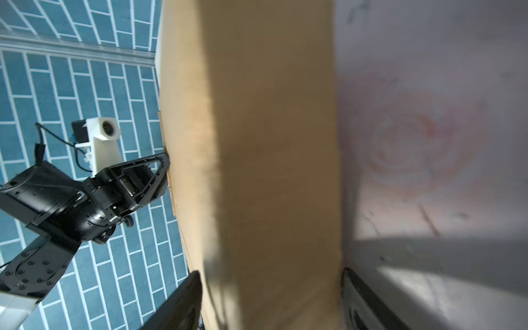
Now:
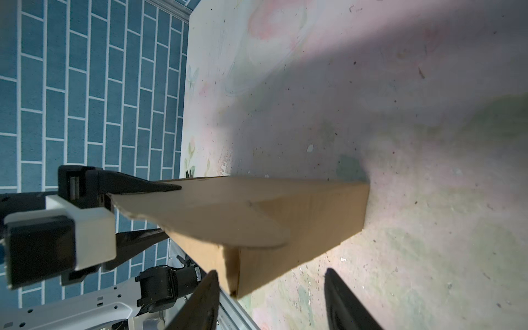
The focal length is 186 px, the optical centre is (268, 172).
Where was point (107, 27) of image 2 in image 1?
[77, 104]
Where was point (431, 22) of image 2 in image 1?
[435, 96]
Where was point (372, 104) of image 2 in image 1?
[343, 243]
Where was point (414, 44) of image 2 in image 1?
[400, 145]
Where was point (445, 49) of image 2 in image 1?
[489, 178]
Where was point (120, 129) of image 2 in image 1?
hidden
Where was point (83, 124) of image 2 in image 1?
hidden
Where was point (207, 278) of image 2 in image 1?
on the gripper
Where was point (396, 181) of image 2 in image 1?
out of view
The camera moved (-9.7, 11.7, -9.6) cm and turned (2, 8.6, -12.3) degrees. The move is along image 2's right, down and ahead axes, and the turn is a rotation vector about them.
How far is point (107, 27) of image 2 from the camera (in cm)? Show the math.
In image 1: (77, 104)
Lens distortion: small, but non-square pixels can throw off triangulation
Depth by eye ≈ 56.5 cm
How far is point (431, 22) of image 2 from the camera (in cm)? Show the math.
In image 1: (435, 96)
Lens distortion: small, but non-square pixels can throw off triangulation
Depth by eye ≈ 16.9 cm
